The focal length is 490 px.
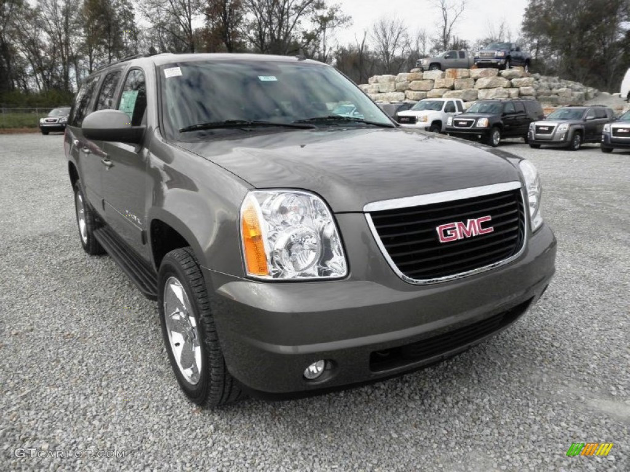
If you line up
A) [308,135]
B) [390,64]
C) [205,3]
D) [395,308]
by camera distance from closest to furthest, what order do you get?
[395,308] → [308,135] → [205,3] → [390,64]

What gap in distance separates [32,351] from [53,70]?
56463mm

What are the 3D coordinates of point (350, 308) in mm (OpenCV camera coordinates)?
(134, 274, 1861)

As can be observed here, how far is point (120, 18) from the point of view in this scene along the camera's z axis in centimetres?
4581

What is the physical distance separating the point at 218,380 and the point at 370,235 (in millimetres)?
980

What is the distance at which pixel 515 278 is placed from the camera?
2.31m

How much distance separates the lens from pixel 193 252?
2287 mm

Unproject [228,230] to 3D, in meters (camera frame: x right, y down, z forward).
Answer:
(-0.35, -0.02, 1.99)

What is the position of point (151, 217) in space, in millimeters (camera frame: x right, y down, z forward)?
(-891, -99, 2670)

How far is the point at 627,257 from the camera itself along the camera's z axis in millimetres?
4980

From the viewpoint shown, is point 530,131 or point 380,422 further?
point 530,131

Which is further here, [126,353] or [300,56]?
[300,56]

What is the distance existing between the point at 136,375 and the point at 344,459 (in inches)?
53.3

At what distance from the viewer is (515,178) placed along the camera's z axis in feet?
8.11

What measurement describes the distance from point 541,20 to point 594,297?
57.7 meters

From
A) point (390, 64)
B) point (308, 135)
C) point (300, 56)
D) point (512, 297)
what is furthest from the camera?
point (390, 64)

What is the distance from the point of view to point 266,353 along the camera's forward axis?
1901 mm

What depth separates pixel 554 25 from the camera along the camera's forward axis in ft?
164

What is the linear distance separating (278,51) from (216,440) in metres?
43.9

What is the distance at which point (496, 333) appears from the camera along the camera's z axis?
95.0 inches

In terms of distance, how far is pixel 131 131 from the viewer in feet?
9.14

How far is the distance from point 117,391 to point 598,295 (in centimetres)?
359

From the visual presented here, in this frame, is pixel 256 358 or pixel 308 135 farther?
pixel 308 135
